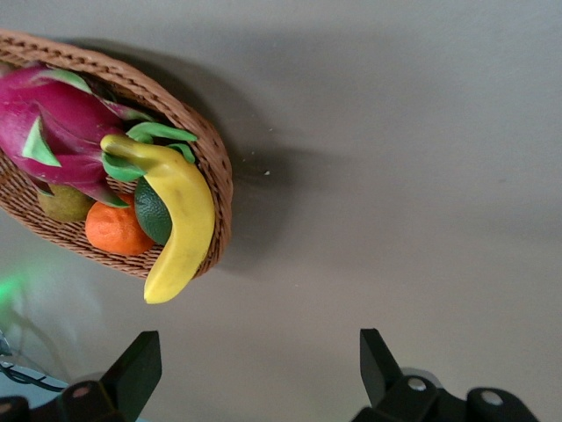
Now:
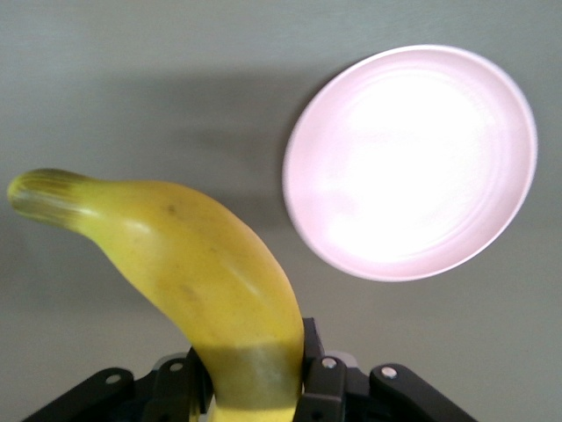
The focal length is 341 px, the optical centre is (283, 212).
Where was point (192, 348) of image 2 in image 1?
on the gripper
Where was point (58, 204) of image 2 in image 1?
moved
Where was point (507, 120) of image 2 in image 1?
out of view
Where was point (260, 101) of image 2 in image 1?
out of view
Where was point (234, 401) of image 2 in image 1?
moved
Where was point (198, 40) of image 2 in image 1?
out of view
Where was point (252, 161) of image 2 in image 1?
out of view
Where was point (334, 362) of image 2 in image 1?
on the gripper
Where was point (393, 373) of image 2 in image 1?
on the gripper
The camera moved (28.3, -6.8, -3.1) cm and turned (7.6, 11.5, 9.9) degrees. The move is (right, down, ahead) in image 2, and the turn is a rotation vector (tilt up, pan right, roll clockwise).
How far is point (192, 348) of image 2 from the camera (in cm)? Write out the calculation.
In image 1: it moves with the camera, so can't triangulate
Depth by eye: about 13.1 cm
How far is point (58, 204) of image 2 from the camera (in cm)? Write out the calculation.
In image 1: it moved, so can't triangulate
Depth by eye: about 9.7 cm
